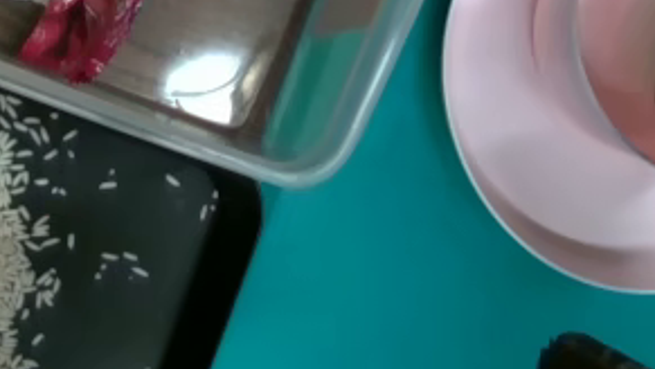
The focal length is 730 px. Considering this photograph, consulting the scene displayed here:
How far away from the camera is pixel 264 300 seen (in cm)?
31.5

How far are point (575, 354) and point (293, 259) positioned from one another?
0.22 metres

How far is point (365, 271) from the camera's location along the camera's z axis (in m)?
0.33

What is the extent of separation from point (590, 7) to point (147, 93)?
0.18m

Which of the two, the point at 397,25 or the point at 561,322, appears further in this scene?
the point at 561,322

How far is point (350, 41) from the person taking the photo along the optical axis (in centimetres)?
24.1

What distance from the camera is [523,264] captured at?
349 millimetres

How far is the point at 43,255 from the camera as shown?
0.937ft

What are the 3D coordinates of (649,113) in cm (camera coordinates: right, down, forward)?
(11.8, -2.8, 29.8)

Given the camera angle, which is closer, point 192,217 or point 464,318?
point 192,217

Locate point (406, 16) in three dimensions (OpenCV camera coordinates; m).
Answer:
(0.023, -0.050, 0.220)

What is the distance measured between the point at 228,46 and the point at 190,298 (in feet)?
0.35

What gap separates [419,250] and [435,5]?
0.11 metres

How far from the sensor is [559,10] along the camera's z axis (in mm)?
316

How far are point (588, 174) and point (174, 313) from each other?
192 millimetres

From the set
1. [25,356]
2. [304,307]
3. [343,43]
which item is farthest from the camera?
[304,307]

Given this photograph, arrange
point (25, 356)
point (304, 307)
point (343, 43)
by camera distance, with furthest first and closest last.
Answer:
1. point (304, 307)
2. point (25, 356)
3. point (343, 43)

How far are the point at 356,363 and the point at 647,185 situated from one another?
15.3cm

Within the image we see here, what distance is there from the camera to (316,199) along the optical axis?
318 millimetres

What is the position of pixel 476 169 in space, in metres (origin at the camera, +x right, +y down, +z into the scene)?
(0.061, -0.007, 0.326)

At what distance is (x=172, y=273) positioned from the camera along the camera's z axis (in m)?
0.30

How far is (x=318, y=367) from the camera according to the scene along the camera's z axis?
324 millimetres

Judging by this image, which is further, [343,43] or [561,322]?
[561,322]
